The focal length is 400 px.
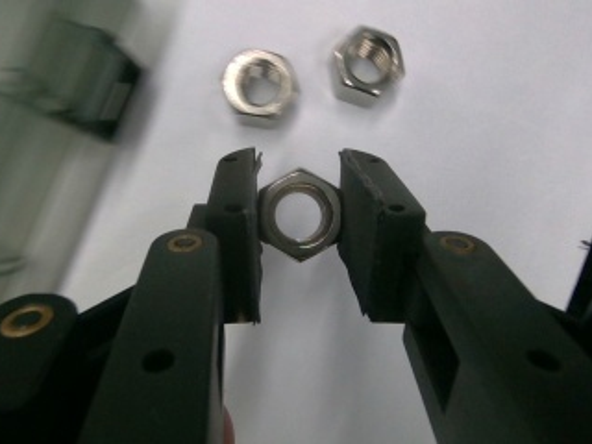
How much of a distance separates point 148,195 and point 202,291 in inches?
2.93

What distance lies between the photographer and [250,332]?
0.431 ft

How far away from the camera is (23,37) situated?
12.7cm

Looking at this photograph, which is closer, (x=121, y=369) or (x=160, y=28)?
(x=121, y=369)

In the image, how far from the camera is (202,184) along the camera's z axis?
5.18 inches

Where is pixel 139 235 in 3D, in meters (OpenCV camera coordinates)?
(-0.051, 0.005, 0.129)

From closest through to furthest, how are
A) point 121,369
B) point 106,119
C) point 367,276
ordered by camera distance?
point 121,369 → point 367,276 → point 106,119

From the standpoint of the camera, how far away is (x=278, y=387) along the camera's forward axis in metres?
0.131

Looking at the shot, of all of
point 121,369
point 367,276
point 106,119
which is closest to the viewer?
point 121,369

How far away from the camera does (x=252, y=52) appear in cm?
12.3

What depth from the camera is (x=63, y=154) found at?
127 mm

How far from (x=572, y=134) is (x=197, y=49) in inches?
5.26

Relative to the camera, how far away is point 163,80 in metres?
0.131

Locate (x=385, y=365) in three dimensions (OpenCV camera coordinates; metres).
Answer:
(0.030, 0.048, 0.135)

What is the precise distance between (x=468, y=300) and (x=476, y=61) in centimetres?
10.9

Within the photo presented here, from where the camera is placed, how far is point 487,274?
72 mm

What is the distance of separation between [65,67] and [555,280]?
164mm

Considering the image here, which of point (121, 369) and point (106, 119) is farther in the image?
point (106, 119)

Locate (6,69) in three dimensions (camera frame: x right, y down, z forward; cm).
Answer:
(-9.5, -5.0, 12.6)

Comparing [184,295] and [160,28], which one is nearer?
[184,295]

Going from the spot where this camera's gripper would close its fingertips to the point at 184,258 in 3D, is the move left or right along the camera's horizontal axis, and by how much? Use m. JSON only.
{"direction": "left", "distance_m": 0.020}

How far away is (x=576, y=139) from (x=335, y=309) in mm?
104

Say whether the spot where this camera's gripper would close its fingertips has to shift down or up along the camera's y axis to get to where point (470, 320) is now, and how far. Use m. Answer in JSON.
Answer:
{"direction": "down", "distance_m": 0.019}

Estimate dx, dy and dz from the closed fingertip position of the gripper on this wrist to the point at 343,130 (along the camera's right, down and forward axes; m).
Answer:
(0.017, -0.026, 0.029)

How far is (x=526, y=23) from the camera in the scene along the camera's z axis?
0.476 ft

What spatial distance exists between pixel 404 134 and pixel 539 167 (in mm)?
49

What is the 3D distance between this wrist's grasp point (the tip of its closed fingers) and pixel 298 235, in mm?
27
